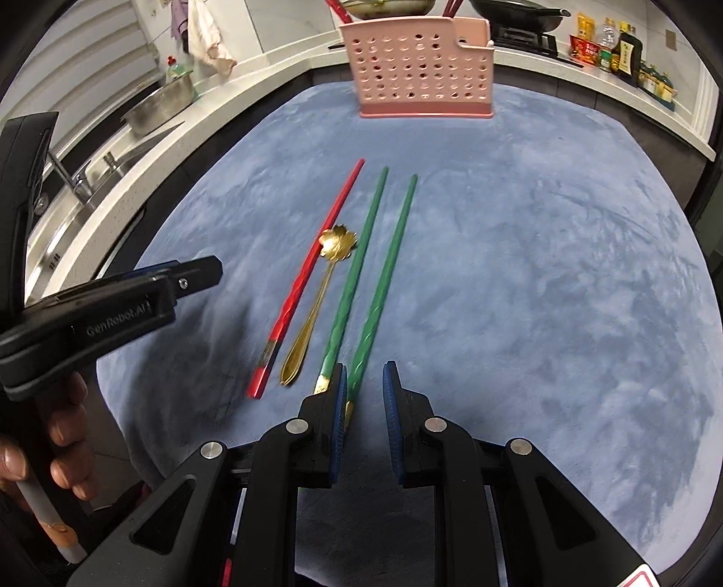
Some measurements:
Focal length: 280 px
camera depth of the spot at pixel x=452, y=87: 264 millimeters.
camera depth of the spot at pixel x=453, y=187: 224 millimeters.
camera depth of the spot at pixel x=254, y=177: 300 millimeters.
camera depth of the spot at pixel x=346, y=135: 309 millimeters.
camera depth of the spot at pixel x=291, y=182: 274 millimeters.
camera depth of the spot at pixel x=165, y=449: 152 millimeters.
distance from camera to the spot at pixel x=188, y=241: 266 millimeters.
